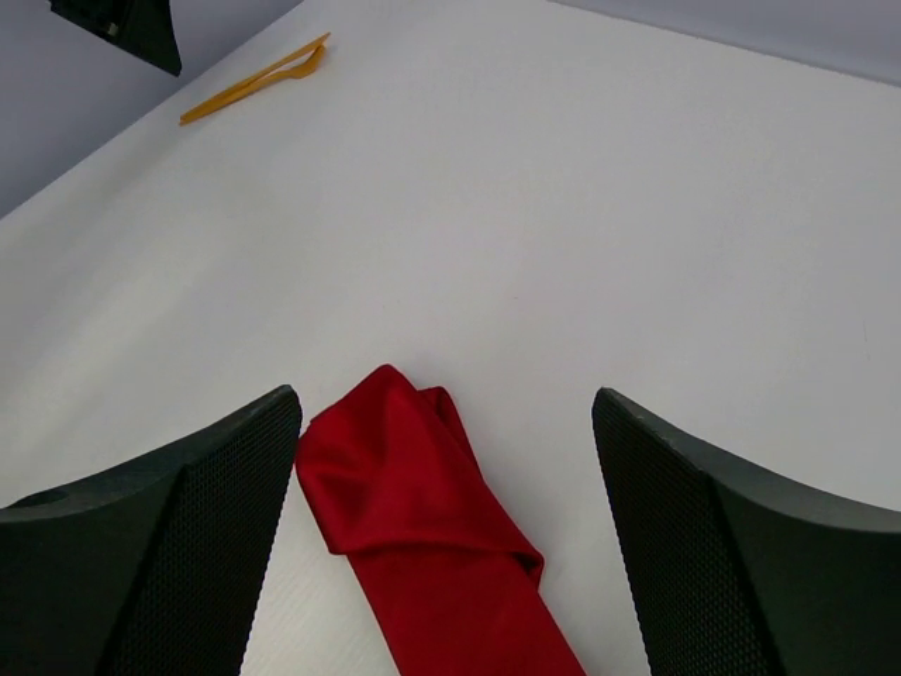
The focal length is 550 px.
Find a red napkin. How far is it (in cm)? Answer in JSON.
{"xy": [401, 500], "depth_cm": 31.6}
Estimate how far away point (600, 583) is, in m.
0.294
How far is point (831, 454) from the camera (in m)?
0.308
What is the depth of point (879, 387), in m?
0.322
